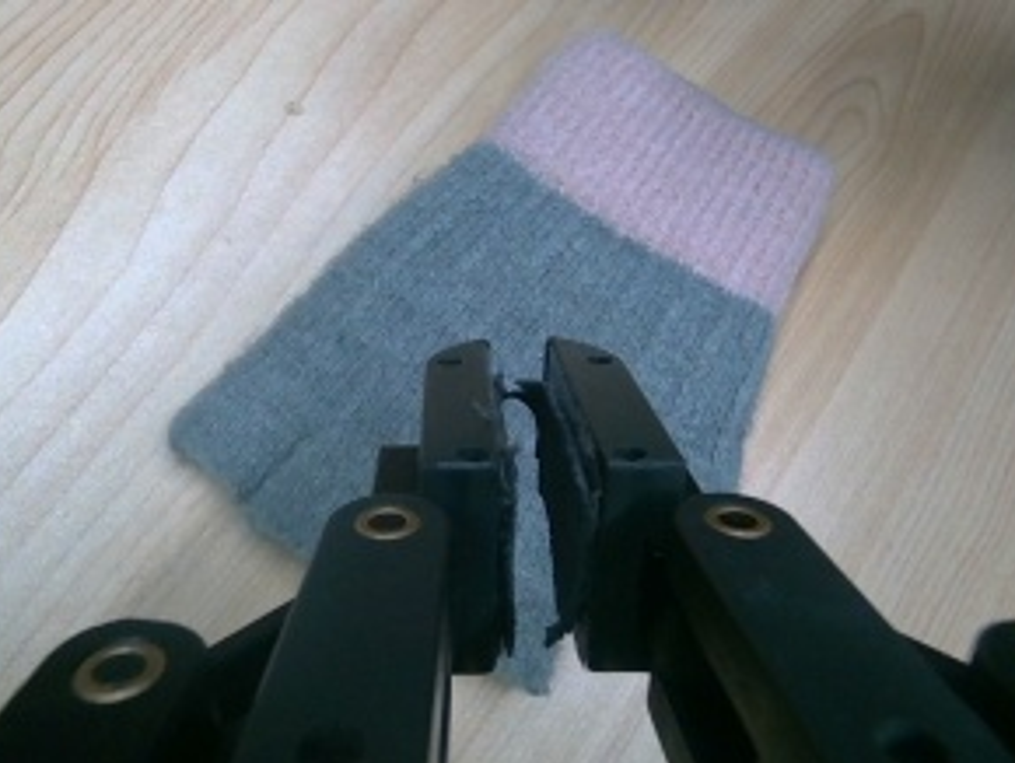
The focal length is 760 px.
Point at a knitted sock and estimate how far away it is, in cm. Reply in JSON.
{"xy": [610, 229], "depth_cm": 19.5}
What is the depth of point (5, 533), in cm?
15.0
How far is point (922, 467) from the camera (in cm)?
19.2
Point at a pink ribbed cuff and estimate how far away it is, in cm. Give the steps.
Pixel: (705, 183)
Endpoints: (534, 87), (811, 245)
Span in the image = √((811 - 534)² + (245 - 87)²) = 319 px
True span ≈ 8.7 cm
Distance = focal length · true span / span in the image = 760 · 8.7 / 319 = 20.7 cm
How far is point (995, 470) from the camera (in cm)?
19.6
